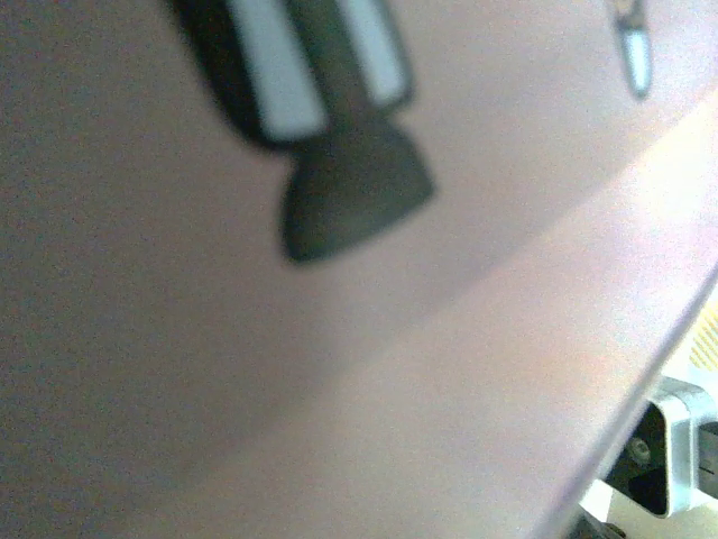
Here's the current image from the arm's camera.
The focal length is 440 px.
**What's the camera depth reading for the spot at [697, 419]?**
5.5 inches

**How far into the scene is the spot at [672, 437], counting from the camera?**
5.6 inches

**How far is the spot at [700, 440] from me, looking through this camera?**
5.5 inches

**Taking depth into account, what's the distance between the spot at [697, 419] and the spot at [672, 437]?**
0.4 inches

